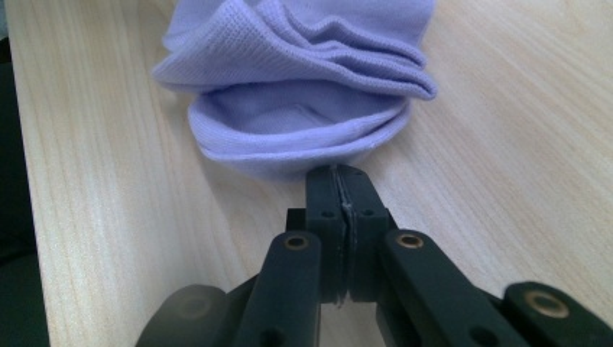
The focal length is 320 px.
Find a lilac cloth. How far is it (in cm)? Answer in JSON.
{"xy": [301, 68], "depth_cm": 9.1}
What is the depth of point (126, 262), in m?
0.11
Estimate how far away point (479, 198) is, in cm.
10.9
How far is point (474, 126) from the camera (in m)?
0.12
